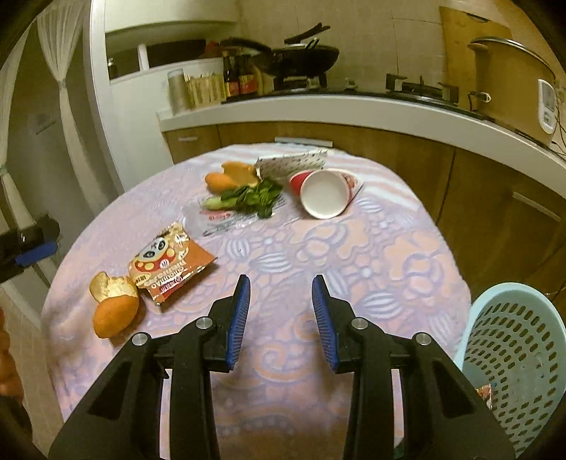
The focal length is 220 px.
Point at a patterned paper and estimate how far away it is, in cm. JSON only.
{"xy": [290, 163], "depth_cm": 25.5}
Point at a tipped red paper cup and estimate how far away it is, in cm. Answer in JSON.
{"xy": [325, 193], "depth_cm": 21.5}
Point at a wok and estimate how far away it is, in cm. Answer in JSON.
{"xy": [304, 57], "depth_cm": 50.2}
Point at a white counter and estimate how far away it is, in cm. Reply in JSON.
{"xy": [353, 106], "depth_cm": 31.8}
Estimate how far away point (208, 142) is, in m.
0.633
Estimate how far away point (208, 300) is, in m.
0.168
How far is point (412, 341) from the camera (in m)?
0.062
